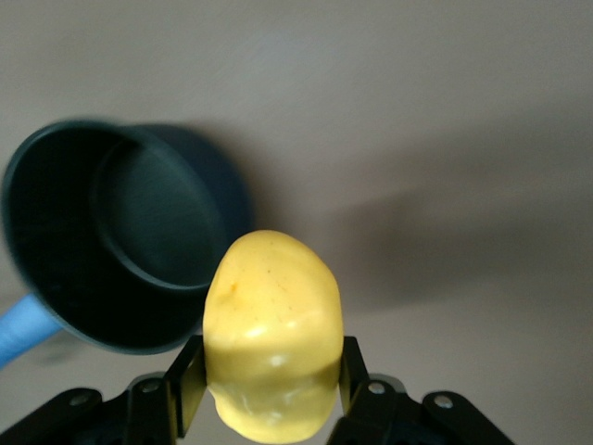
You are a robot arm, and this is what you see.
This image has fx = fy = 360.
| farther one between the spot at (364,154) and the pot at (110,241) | the pot at (110,241) |
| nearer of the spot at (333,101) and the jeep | jeep not visible |
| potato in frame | yes |
